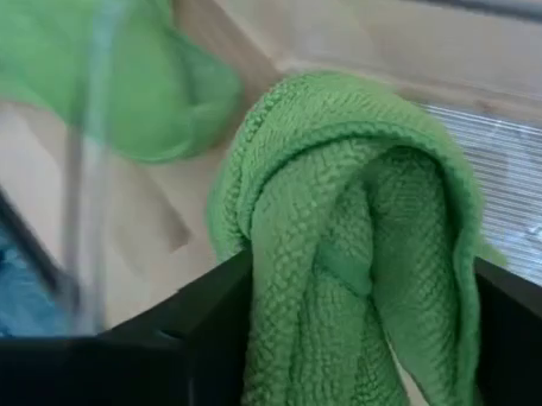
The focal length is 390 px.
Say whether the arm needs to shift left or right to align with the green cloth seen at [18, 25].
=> left
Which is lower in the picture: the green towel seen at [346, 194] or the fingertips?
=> The fingertips.
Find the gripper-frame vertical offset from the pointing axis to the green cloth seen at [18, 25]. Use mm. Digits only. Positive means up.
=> 66
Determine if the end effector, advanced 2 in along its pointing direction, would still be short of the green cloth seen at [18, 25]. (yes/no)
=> Yes.
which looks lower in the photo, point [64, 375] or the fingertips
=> Point [64, 375].
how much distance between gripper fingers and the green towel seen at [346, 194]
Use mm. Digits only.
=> 29
